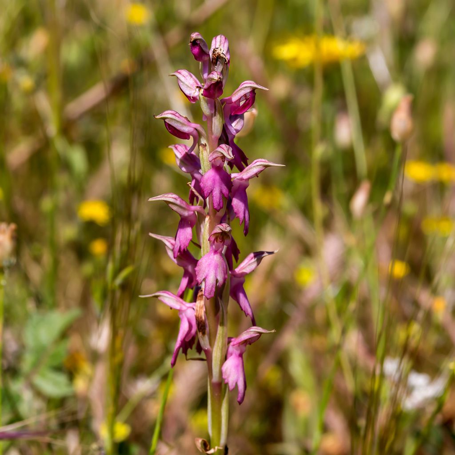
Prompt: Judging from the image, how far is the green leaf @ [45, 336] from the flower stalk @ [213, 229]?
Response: 0.123 metres.

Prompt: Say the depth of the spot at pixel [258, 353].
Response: 0.457 metres.

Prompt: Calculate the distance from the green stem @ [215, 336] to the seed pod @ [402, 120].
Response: 0.137 metres.

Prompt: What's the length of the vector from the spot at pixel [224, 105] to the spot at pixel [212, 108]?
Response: 0.009 metres.

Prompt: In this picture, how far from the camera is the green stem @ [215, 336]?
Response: 0.254 metres.

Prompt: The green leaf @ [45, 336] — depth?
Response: 0.341 metres.

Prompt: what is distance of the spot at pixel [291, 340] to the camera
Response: 0.437 metres.

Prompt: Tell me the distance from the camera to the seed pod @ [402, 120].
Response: 0.344 metres.

